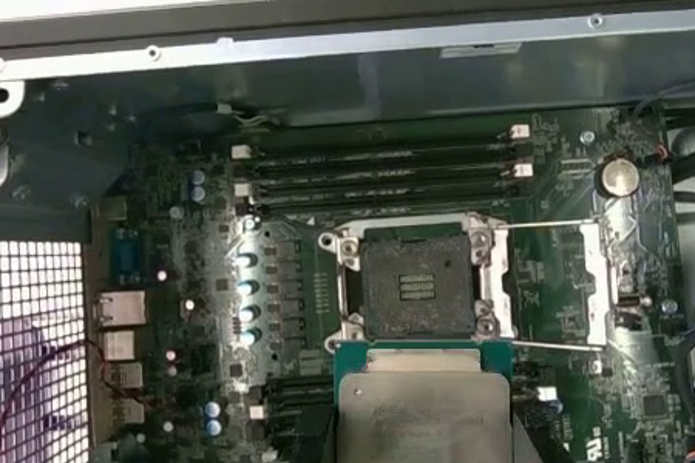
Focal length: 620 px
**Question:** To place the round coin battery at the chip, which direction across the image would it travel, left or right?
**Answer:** left

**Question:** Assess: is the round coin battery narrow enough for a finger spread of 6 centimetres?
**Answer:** Yes

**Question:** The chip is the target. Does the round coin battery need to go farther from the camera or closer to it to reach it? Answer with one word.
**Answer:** closer

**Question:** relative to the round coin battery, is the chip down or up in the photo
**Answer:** down

